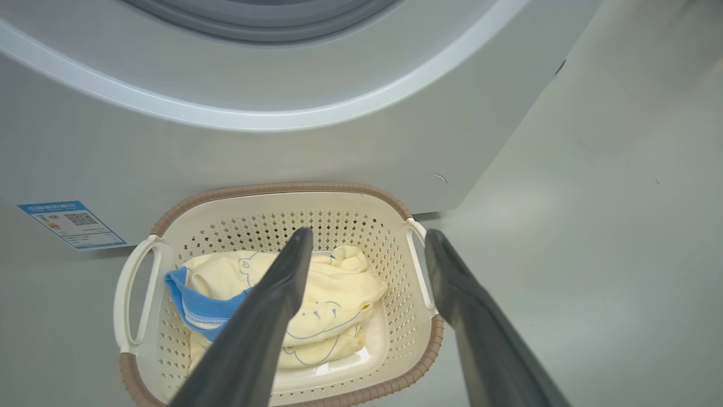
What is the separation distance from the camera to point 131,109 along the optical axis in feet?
0.76

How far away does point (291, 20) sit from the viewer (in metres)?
0.22

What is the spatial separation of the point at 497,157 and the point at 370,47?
0.49 meters

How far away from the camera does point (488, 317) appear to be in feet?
0.23

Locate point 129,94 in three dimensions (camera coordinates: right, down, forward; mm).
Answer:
(-188, -89, 232)

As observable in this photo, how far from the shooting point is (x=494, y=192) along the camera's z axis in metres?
0.58

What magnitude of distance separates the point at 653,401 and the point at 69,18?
2.551 feet

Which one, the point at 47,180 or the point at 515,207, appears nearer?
the point at 47,180

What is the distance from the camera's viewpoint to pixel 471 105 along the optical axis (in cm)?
30.0

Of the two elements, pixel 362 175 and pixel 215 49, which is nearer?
pixel 215 49

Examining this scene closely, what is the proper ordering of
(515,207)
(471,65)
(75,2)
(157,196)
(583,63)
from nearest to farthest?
(75,2), (471,65), (157,196), (515,207), (583,63)

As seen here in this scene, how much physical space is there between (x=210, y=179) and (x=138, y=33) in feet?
0.50

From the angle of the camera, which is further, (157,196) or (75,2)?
(157,196)

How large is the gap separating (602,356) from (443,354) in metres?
0.25

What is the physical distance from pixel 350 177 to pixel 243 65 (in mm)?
171

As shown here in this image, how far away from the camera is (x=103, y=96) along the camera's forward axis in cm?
22.1

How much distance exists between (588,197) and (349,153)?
58.3 cm

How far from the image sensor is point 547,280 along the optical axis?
484mm

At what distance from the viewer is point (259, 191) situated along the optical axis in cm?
34.4

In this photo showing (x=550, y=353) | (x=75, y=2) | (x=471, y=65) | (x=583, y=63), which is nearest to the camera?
(x=75, y=2)

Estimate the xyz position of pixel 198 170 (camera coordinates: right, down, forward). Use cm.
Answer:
(-16.9, -3.4, 30.4)

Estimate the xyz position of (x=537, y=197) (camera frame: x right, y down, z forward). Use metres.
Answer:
(0.362, -0.011, 0.590)

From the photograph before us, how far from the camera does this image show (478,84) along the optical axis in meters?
0.28
